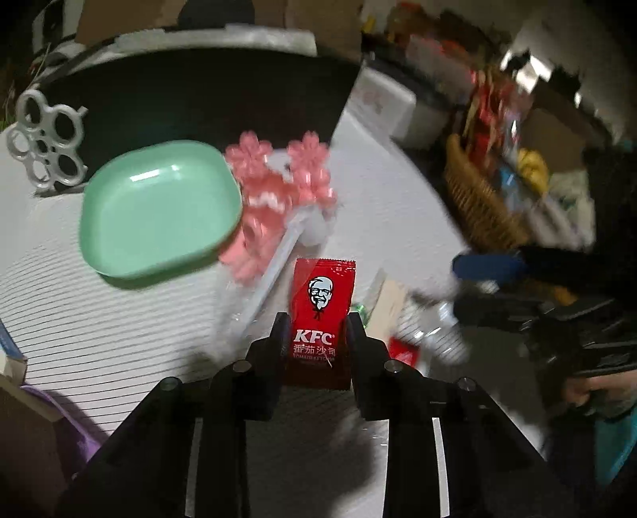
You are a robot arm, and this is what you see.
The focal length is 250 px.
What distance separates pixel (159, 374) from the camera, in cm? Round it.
Pixel (159, 374) sits about 11 centimetres away.
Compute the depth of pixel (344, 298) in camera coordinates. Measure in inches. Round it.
I'd say 5 inches.
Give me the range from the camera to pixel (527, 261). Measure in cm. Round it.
12 centimetres, roughly.
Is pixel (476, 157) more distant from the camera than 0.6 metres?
No
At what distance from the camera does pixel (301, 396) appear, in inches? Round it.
Approximately 5 inches.
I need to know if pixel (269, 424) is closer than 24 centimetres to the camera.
Yes
